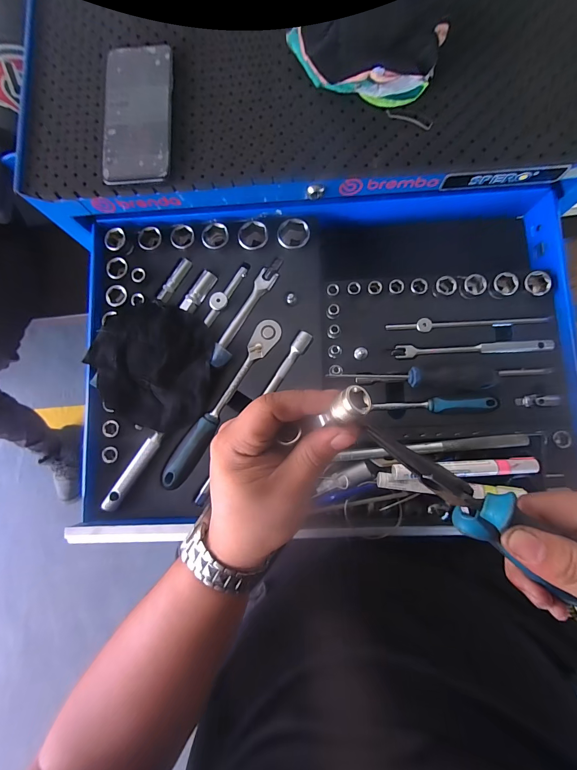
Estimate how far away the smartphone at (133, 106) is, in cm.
36.9
